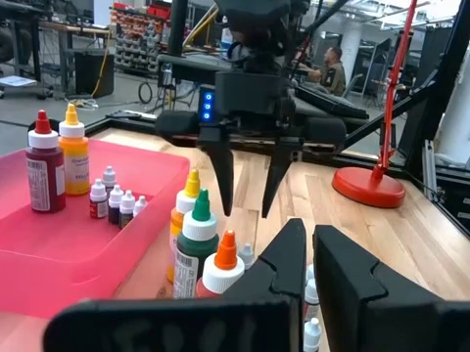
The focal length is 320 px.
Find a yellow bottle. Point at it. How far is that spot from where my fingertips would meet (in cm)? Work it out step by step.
Where the fingertips would meet: pixel (313, 234), depth ≈ 11.0 cm
Yellow bottle: pixel (72, 140), depth ≈ 40.8 cm
Forward = object depth - fingertip depth = 40.8 - 11.0 = 29.8 cm
Right of the fingertips ≈ -28.4 cm
Down from the fingertips ≈ -6.9 cm
Distance = sqrt(forward^2 + right^2 + down^2) = sqrt(29.8^2 + (-28.4)^2 + (-6.9)^2) = 41.7 cm
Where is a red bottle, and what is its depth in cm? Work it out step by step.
Pixel: (44, 154)
Opposite edges: (40, 110), (50, 213)
Size in the image = sqrt((50 - 40)^2 + (213 - 110)^2) = 103 px
Real size ≈ 12.5 cm
Distance from the camera = focal length * real size / size in the image = 320 * 12.5 / 103 = 38.8 cm
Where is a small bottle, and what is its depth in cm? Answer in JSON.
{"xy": [223, 270], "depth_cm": 21.3}
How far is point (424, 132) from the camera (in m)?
0.756
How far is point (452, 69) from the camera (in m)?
0.686
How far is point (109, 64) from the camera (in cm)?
360.9
